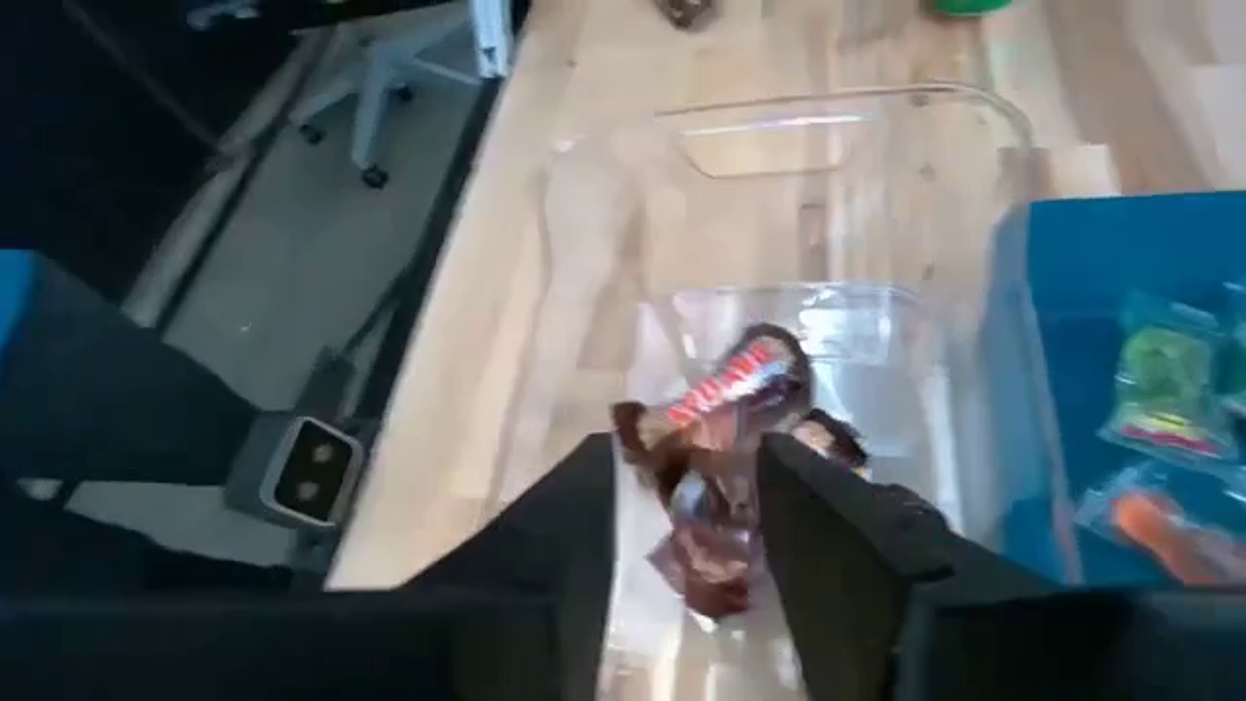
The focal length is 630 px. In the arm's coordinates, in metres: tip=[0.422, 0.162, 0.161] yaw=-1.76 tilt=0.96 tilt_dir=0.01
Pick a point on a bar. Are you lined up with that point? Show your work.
Bar: at (727, 390)
Going straight down, the gripper lands at: (777, 625)
Gap right in the image ~ -0.008 m
Gap up in the image ~ 0.086 m
Image right, in the arm's axes = (cos(yaw), sin(yaw)) = (cos(-1.76), sin(-1.76)) = (-0.188, -0.982)
Image up, in the arm's axes = (-sin(yaw), cos(yaw)) = (0.982, -0.188)
Move = gap right * image right + gap up * image up = -0.008 * (-0.188, -0.982) + 0.086 * (0.982, -0.188) = (0.086, -0.008) m
New position = tip + move = (0.422, 0.162) + (0.086, -0.008) = (0.508, 0.154) m
Length of the move = sqrt(0.086**2 + (-0.008)**2) = 0.086 m
Lined up (within 0.02 m)? 0.086 >= 0.02, so no
